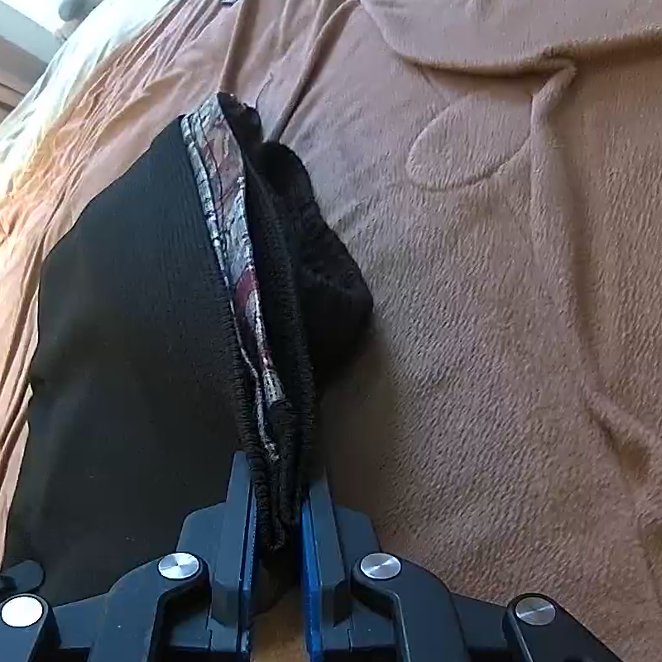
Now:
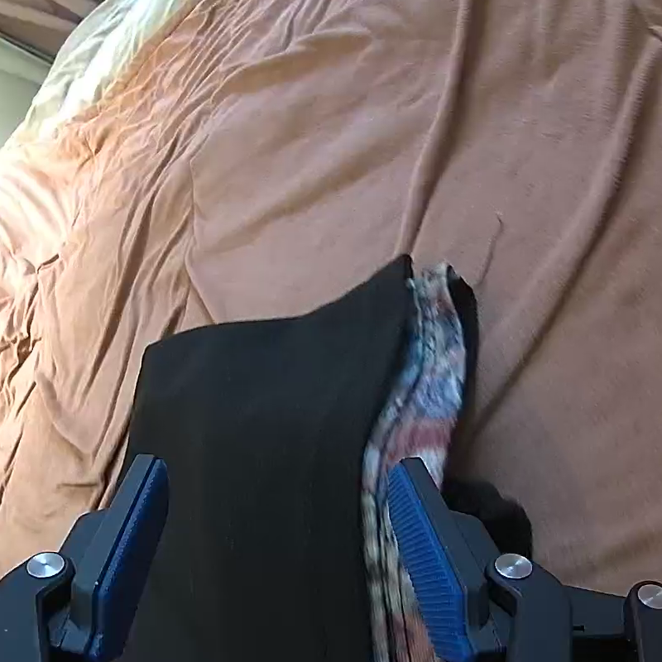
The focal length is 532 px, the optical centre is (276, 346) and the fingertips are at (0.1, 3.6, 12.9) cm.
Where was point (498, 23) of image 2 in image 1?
[258, 34]
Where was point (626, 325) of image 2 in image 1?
[303, 149]
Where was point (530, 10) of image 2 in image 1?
[277, 17]
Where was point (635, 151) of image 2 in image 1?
[322, 59]
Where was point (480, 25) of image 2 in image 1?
[247, 39]
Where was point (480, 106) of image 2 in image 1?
[241, 89]
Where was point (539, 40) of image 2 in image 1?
[280, 33]
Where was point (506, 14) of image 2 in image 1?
[264, 26]
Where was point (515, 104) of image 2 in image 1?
[261, 79]
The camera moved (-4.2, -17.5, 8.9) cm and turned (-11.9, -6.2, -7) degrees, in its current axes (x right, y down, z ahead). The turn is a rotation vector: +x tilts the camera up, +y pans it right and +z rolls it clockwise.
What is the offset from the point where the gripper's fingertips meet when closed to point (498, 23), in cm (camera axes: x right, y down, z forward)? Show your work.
In image 1: (258, 34)
Lens distortion: too large to triangulate
Depth by eye ≈ 22.4 cm
Right of the camera ≈ 11.8 cm
Down from the camera ≈ -17.1 cm
From the fingertips = (right, down, depth) - fingertips = (11.8, -17.1, 22.4) - (0.1, 3.6, 12.9) = (11.7, -20.7, 9.5) cm
Between the fingers? no
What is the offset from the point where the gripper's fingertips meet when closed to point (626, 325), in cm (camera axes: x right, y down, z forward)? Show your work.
In image 1: (303, 149)
Lens distortion: too large to triangulate
Depth by eye ≈ 14.5 cm
Right of the camera ≈ 11.4 cm
Down from the camera ≈ -0.7 cm
From the fingertips = (right, down, depth) - fingertips = (11.4, -0.7, 14.5) - (0.1, 3.6, 12.9) = (11.3, -4.3, 1.6) cm
Between the fingers? no
